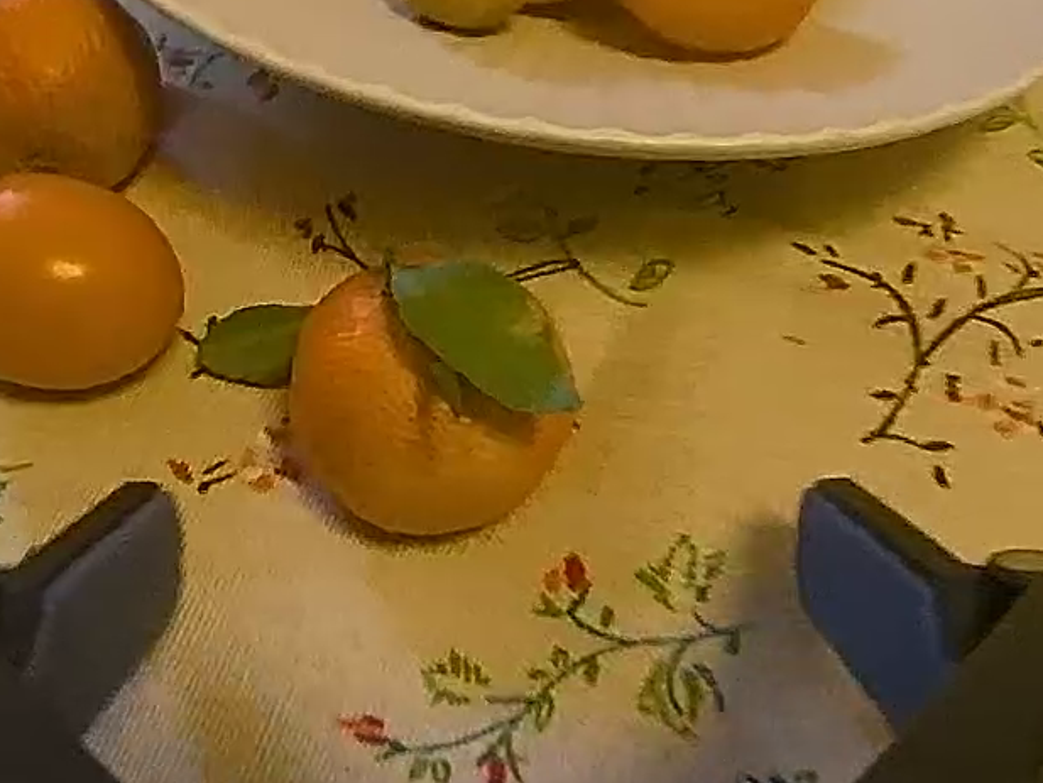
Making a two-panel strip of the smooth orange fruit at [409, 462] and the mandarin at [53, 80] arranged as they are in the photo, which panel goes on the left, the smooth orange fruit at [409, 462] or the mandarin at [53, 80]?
the mandarin

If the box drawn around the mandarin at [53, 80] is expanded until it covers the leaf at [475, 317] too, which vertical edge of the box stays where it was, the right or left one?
left

